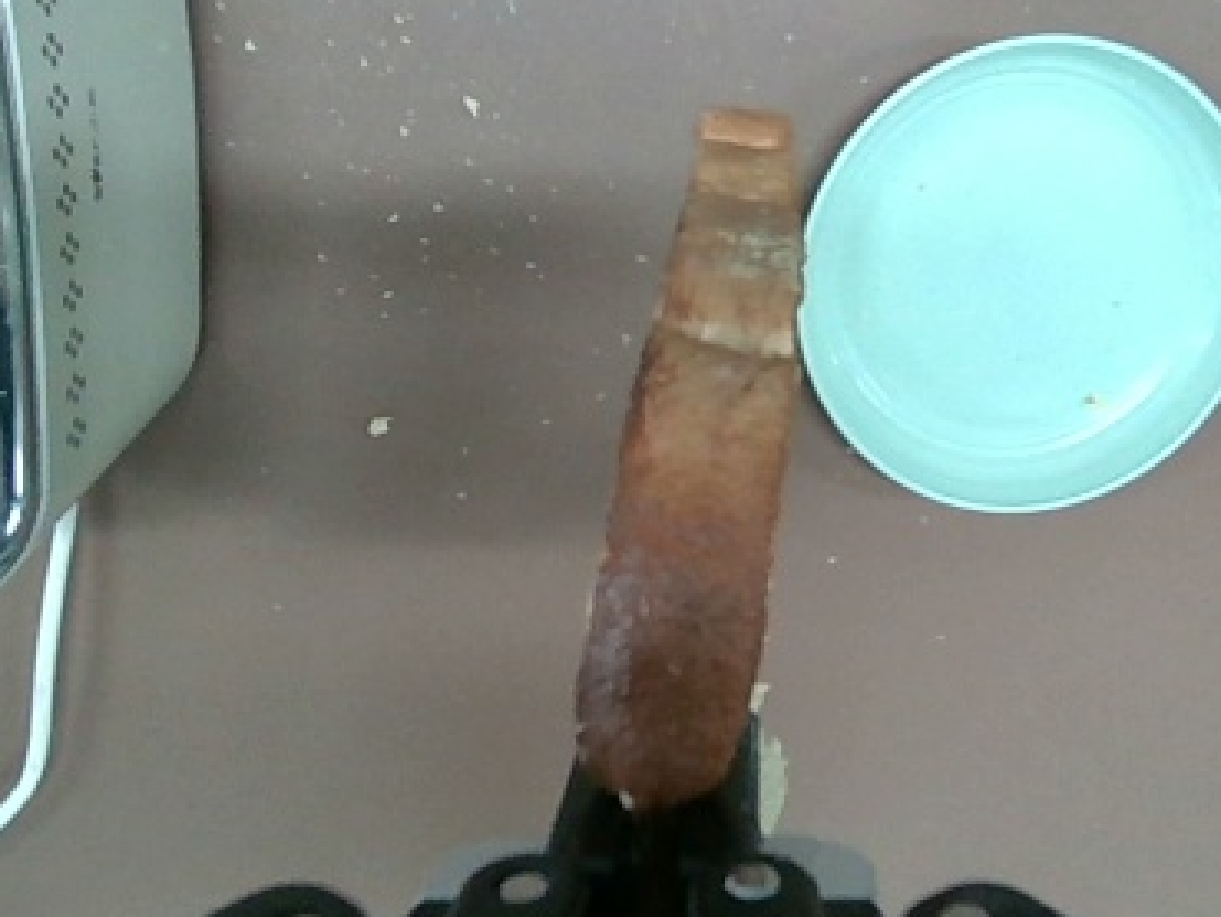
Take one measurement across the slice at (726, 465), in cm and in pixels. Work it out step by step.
True size ≈ 1.9 cm
Edges: (619, 446), (786, 476)
Size in pixels = √((786 - 619)² + (476 - 446)²) = 170 px
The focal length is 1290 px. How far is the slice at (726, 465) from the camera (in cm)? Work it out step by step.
Distance from the camera = focal length · true size / size in pixels = 1290 · 1.9 / 170 = 14.4 cm
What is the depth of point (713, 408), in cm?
14.5
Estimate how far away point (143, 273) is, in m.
0.409
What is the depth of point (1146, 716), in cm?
60.5
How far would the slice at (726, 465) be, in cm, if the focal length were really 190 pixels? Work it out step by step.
Distance from the camera = focal length · true size / size in pixels = 190 · 1.9 / 170 = 2.1 cm
